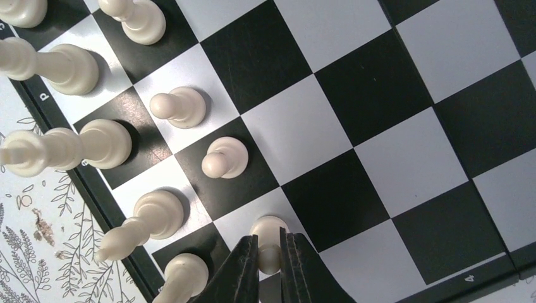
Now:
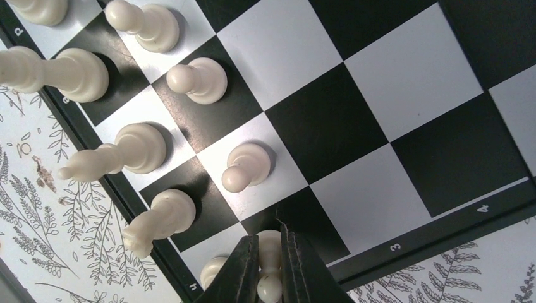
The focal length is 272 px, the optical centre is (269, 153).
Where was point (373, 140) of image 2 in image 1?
[377, 215]
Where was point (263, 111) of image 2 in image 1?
[279, 186]
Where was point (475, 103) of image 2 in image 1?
[461, 189]
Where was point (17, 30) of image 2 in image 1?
[42, 95]
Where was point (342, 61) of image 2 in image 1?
[352, 147]
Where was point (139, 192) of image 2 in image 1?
[151, 254]
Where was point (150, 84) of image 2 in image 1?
[172, 154]
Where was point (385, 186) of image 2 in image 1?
[386, 256]
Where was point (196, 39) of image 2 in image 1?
[221, 117]
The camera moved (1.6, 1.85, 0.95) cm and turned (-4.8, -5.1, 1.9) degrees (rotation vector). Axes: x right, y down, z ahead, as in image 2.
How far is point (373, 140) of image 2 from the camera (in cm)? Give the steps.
Same point in image 1: (377, 215)
Lens distortion: small
Corrected for the turn = (377, 215) rotated by (4.8, 5.1, -1.9) degrees = (406, 189)
Disparity in y = 189 − 140 = 49 px
Pixels from centre = 189 − 153 = 36 px
Depth = (focal length × move down − pixels from centre × move ahead) / disparity = (272 × 1.85 − 36 × 0.95) / 49 = (503.2 − 34.2) / 49 = 469 / 49 = 9.6 cm
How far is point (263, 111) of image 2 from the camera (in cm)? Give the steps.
Same point in image 1: (279, 186)
Lens distortion: small
Corrected for the turn = (279, 186) rotated by (4.8, 5.1, -1.9) degrees = (304, 162)
Disparity in y = 162 − 111 = 51 px
Pixels from centre = 162 − 153 = 9 px
Depth = (focal length × move down − pixels from centre × move ahead) / disparity = (272 × 1.85 − 9 × 0.95) / 51 = (503.2 − 8.55) / 51 = 494.65 / 51 = 9.7 cm
